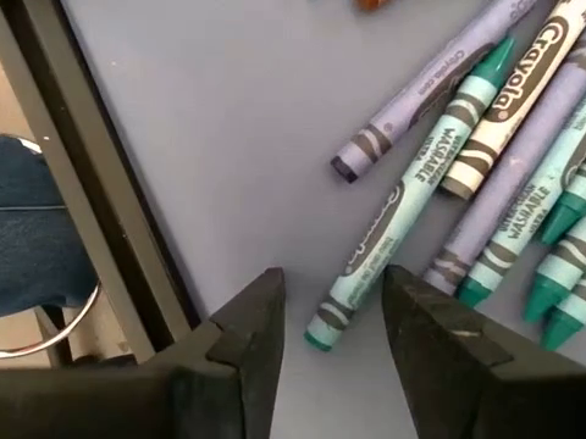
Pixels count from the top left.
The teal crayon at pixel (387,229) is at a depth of 10.4 centimeters.
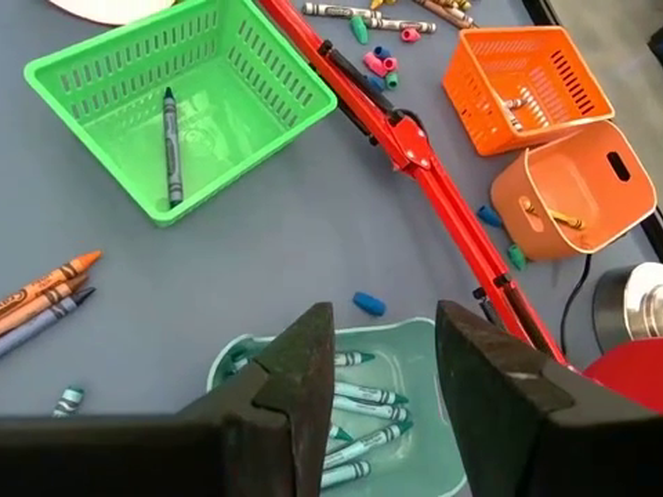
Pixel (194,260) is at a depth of 30.2 centimeters.
